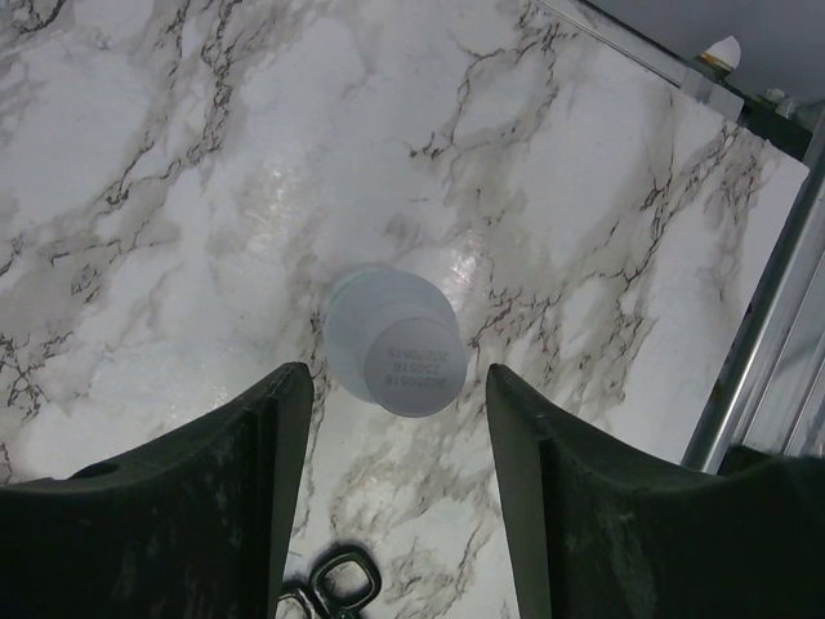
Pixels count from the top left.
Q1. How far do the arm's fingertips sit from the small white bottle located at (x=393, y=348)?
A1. 0.02 meters

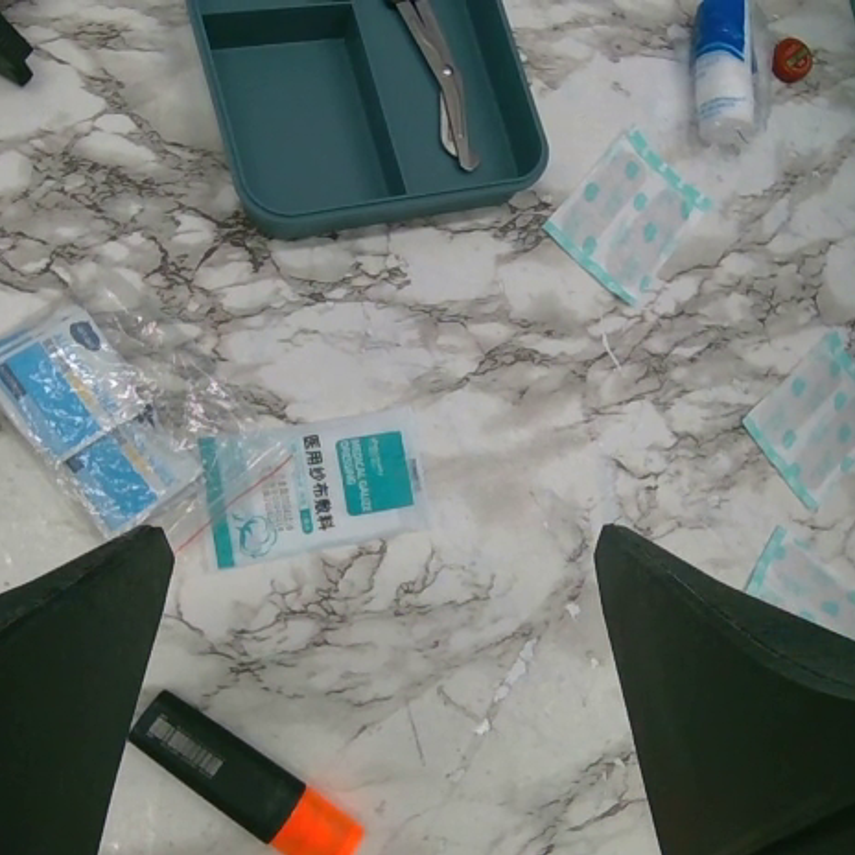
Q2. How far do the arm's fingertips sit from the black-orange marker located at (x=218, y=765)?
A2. 0.20 meters

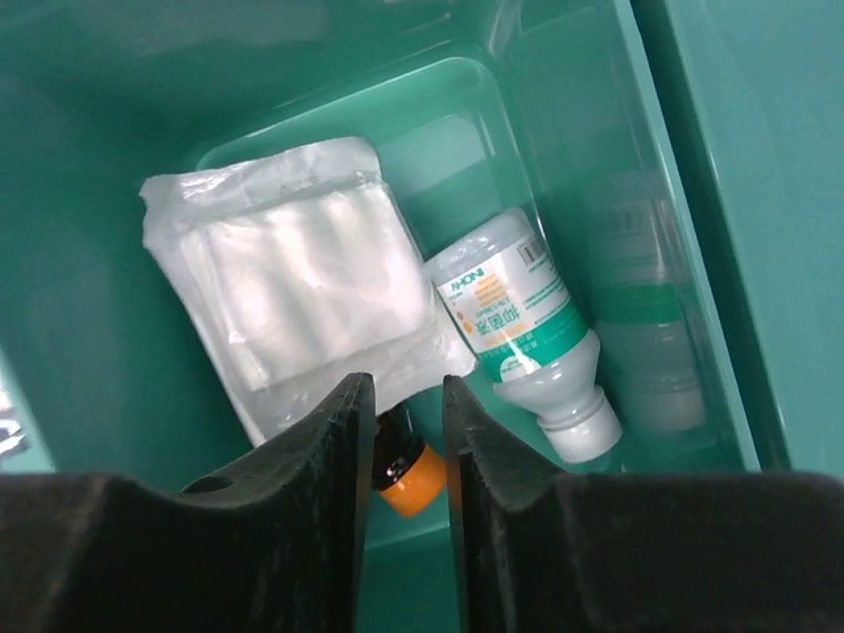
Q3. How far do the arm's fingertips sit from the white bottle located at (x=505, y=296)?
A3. 0.06 meters

